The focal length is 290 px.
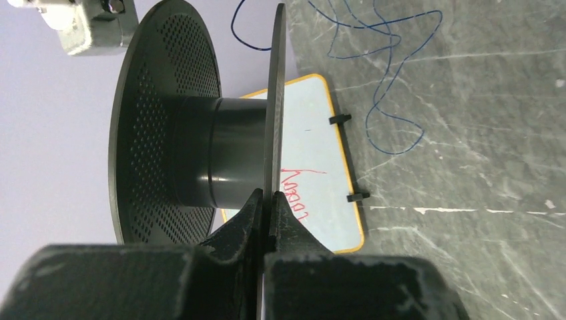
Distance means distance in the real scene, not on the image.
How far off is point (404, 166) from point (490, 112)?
0.497ft

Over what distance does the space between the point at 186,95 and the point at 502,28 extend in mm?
306

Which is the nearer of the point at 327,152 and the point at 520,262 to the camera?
the point at 520,262

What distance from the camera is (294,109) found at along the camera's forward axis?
57.1cm

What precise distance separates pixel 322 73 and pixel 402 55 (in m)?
0.225

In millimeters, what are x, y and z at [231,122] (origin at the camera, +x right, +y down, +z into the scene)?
(-30, -24, 174)

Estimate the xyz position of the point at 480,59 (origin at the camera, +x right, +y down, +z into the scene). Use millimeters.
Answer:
(211, -110, 304)

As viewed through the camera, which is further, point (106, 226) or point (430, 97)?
point (106, 226)

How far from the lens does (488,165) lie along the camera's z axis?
0.318m

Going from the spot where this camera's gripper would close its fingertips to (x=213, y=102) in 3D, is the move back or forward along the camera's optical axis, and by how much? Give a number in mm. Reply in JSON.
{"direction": "forward", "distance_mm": 36}

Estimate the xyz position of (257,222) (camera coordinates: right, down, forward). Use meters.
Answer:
(-0.008, 0.021, 0.101)

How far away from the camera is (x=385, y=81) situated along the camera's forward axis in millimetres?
440

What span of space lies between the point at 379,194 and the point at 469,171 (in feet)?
0.593

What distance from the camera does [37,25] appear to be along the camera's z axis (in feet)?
1.855

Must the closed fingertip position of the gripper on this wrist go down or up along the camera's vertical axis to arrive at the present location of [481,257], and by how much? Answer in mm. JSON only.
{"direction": "down", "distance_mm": 99}

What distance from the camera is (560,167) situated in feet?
0.848

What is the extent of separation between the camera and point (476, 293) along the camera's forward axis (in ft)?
1.198

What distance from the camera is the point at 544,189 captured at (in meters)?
0.274

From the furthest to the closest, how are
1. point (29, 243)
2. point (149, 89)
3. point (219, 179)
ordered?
point (29, 243) → point (219, 179) → point (149, 89)

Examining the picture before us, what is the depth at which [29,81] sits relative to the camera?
551 millimetres

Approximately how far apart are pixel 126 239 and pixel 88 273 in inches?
4.28

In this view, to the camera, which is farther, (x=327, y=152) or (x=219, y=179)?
(x=327, y=152)

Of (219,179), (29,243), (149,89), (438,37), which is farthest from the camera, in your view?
(29,243)

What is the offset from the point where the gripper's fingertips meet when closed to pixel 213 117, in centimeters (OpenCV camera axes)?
(-3.6, -4.5, 2.7)

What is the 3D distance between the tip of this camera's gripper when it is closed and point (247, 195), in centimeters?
2.9

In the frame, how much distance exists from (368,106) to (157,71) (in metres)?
0.402

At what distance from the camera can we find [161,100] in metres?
0.156
